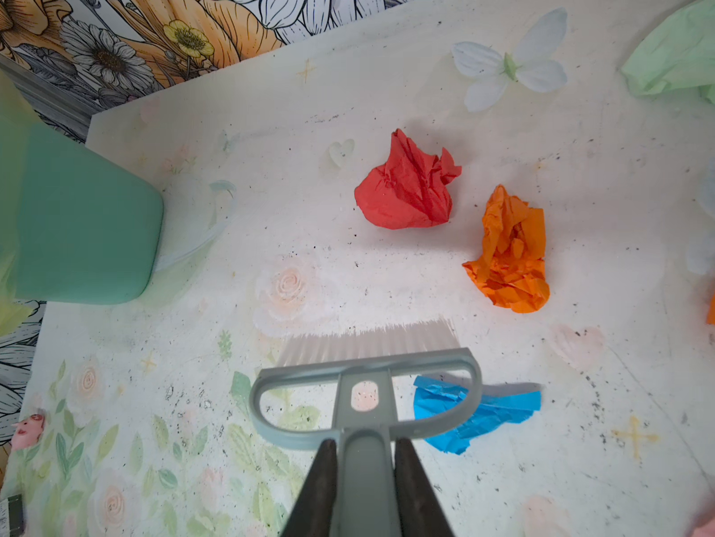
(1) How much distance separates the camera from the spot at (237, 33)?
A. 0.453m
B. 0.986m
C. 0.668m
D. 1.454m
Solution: A
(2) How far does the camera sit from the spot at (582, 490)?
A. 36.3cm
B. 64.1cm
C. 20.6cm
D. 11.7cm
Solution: C
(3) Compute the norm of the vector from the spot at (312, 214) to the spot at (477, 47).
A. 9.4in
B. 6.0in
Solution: A
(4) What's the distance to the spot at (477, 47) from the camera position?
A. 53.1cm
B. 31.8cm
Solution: B
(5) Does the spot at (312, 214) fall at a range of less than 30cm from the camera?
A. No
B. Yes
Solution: A
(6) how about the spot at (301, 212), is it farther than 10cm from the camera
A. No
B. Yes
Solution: B
